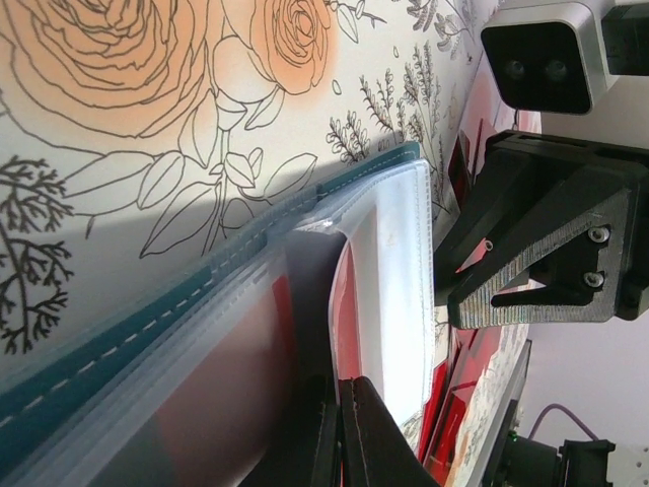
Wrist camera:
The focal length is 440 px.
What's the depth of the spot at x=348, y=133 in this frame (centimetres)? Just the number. 11.5
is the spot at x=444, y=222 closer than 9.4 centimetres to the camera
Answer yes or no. No.
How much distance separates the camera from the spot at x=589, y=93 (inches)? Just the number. 6.3
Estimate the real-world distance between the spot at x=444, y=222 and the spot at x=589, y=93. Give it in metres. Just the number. 0.077
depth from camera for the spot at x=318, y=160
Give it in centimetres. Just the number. 10.5
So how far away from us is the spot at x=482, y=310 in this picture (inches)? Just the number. 6.4
